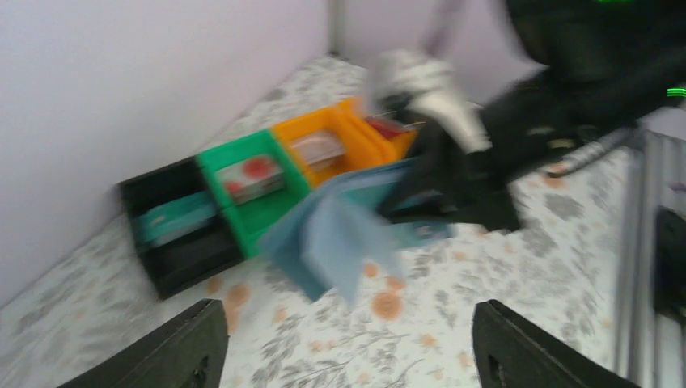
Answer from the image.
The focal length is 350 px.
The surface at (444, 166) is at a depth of 227 mm.
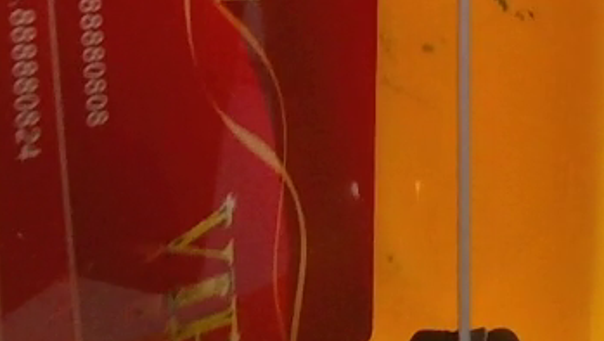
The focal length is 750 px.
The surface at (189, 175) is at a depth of 121 mm.
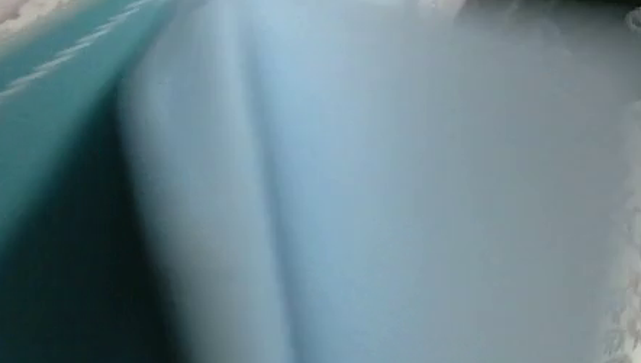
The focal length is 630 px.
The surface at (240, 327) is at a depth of 96 mm.
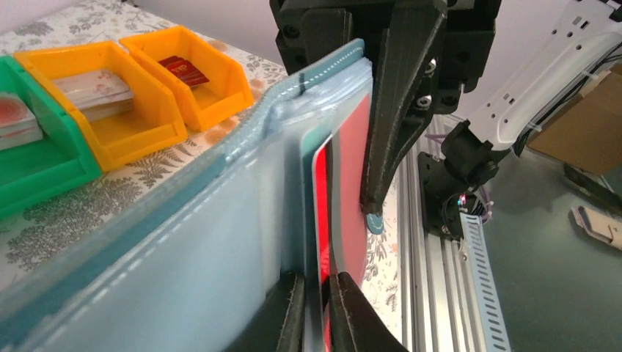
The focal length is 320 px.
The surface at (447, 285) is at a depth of 460 mm.
